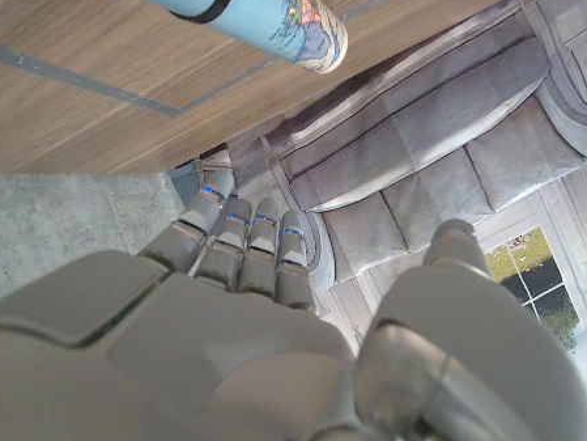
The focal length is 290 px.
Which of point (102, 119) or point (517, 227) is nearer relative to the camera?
point (102, 119)

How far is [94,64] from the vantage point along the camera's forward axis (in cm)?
29.6

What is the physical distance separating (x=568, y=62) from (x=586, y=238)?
332 millimetres

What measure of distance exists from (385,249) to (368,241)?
4.4 cm

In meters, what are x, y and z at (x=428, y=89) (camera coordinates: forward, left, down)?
(0.606, -0.286, -0.255)

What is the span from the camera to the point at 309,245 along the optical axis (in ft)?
2.334

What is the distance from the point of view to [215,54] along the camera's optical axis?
0.357 metres

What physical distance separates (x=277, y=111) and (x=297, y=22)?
43.6 centimetres

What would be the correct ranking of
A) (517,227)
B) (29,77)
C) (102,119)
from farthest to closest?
(517,227) > (102,119) > (29,77)

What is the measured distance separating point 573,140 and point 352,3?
1.762 feet

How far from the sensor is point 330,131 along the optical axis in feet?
2.253

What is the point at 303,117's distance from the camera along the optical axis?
0.689 metres

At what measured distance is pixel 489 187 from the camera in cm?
59.3

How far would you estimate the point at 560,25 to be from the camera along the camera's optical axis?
1.802ft

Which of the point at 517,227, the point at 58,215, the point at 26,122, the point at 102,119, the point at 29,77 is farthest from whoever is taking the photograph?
the point at 517,227

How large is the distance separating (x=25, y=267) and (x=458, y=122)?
0.772 meters

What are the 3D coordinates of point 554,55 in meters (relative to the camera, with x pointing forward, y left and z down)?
(0.554, -0.518, -0.301)

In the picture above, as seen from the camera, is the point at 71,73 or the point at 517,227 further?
the point at 517,227

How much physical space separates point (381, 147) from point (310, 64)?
1.247 feet

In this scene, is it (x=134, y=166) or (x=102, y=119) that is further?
(x=134, y=166)

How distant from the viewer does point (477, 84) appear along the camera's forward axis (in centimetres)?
58.7

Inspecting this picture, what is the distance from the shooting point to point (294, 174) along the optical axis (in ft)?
2.301

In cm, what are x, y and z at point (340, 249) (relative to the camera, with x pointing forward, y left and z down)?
(71.2, -11.8, 6.6)
